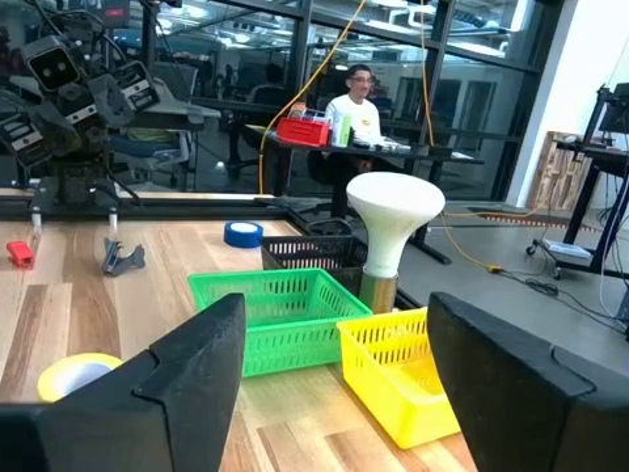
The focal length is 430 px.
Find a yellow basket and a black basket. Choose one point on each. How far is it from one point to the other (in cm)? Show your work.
Yellow basket: at (371, 375), depth ≈ 33.9 cm
Black basket: at (330, 253), depth ≈ 61.8 cm
Gap in the image plane ≈ 8.8 cm
Depth gap = 61.8 - 33.9 = 27.9 cm
Distance = √(gap in the image plane² + depth gap²) = √(8.8² + 27.9²) = 29.3 cm
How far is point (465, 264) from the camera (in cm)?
341.1
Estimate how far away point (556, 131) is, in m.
4.518
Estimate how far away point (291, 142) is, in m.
2.444
